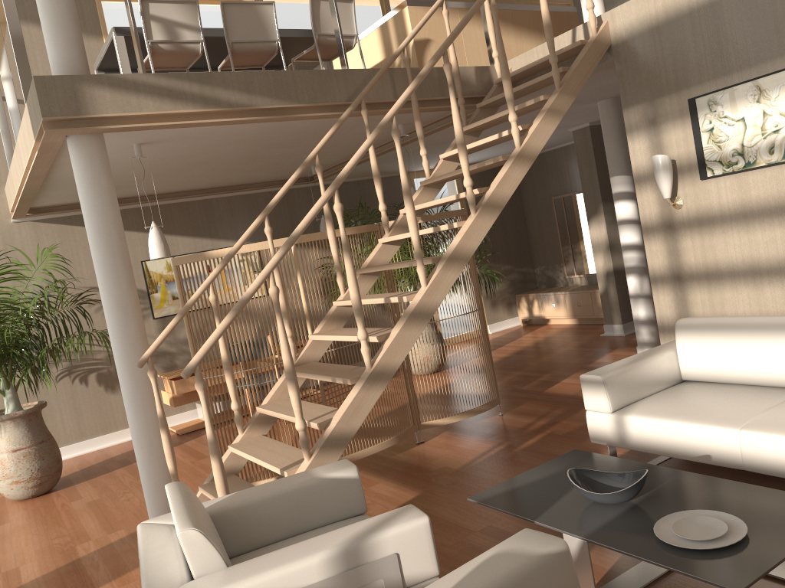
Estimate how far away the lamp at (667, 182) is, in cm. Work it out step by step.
Edge pixels: (659, 154), (673, 208)
Real span ≈ 34.4 cm
Span in pixels = √((673 − 659)² + (208 − 154)²) = 56 px
Focal length ≈ 680 px
Distance = focal length × real span ÷ span in pixels = 680 × 34.4 ÷ 56 = 417.7 cm
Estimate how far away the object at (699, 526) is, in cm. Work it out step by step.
Edge pixels: (671, 527), (728, 527)
Real span ≈ 19.3 cm
Span in pixels = 728 − 671 = 57 px
Distance = focal length × real span ÷ span in pixels = 680 × 19.3 ÷ 57 = 230.2 cm
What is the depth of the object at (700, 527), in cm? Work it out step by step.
Edge pixels: (653, 529), (747, 529)
Real span ≈ 32.0 cm
Span in pixels = 747 − 653 = 94 px
Distance = focal length × real span ÷ span in pixels = 680 × 32.0 ÷ 94 = 231.5 cm
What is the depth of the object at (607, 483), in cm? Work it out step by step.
Edge pixels: (568, 478), (645, 480)
Real span ≈ 30.8 cm
Span in pixels = √((645 − 568)² + (480 − 478)²) = 77 px
Distance = focal length × real span ÷ span in pixels = 680 × 30.8 ÷ 77 = 272.0 cm
